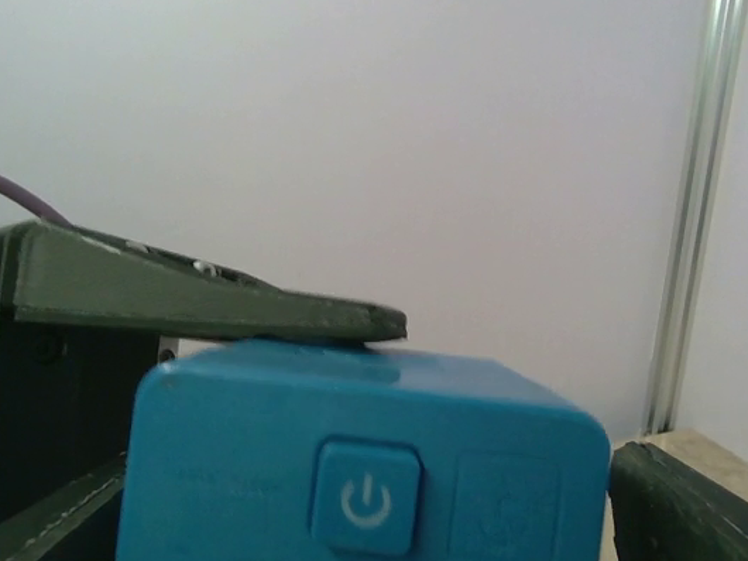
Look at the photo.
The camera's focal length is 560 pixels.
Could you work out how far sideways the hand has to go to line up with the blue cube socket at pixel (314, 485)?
9 mm to the left

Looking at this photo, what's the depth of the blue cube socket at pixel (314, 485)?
~64 mm

